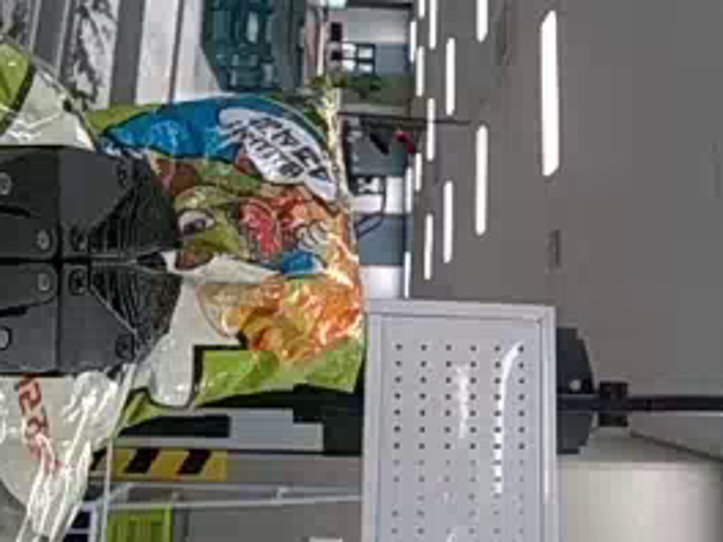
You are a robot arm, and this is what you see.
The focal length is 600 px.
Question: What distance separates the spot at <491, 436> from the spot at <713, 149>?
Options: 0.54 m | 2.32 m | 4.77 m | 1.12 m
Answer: 2.32 m

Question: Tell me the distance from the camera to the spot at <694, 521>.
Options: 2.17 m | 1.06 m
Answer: 2.17 m

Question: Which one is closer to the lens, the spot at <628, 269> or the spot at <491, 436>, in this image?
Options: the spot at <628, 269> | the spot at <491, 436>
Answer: the spot at <491, 436>

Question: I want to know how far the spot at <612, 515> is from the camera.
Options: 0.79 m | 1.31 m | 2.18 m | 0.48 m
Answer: 2.18 m

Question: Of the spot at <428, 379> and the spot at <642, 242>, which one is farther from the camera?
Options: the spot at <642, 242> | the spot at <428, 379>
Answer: the spot at <642, 242>

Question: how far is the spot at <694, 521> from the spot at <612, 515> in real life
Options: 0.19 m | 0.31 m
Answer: 0.31 m

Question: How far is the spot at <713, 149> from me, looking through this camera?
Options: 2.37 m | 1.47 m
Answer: 2.37 m

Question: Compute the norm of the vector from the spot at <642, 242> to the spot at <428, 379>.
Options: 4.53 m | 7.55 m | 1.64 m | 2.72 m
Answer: 2.72 m

